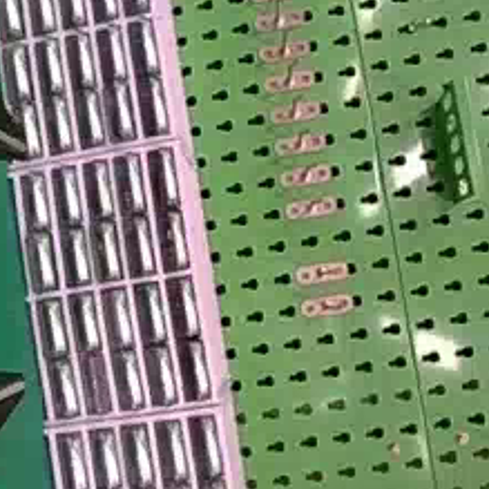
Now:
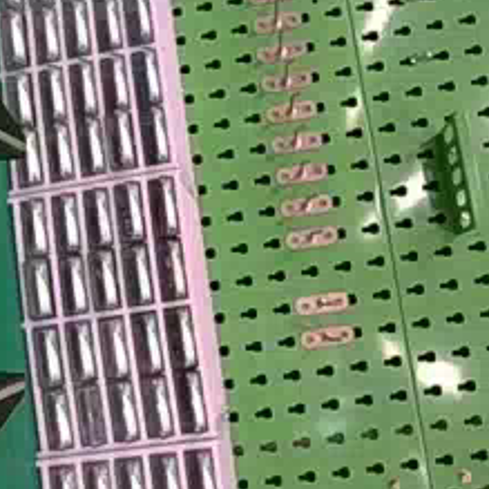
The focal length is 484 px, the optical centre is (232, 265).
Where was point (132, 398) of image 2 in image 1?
[137, 367]
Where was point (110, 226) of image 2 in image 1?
[111, 198]
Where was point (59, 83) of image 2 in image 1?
[55, 55]
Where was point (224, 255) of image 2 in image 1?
[224, 227]
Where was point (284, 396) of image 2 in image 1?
[285, 364]
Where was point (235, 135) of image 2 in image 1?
[233, 106]
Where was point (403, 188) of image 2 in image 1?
[401, 157]
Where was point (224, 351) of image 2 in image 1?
[225, 322]
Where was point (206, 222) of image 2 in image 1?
[206, 194]
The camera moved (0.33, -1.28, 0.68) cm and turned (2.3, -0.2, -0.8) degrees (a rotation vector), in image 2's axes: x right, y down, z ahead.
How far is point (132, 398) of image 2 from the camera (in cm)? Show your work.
Same point in image 1: (137, 367)
Lens distortion: small
With the camera's turn undone = (137, 367) rotated by (-2.3, 0.2, 0.8) degrees = (136, 386)
Shift in y = 386 - 398 = -12 px
Pixels from centre = 386 - 265 = 121 px
Depth = (focal length · move down - pixels from centre · move ahead) / shift = (484 · (-1.28) - 121 · 0.68) / (-12) = (-619.52 - 82.28) / (-12) = -701.8 / (-12) = 58.5 cm
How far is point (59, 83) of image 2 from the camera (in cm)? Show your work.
Same point in image 1: (55, 55)
Lens distortion: small
With the camera's turn undone = (55, 55) rotated by (-2.3, 0.2, 0.8) degrees = (63, 76)
Shift in y = 76 - 83 = -7 px, too small to triangulate
Estimated depth ≈ 62.4 cm
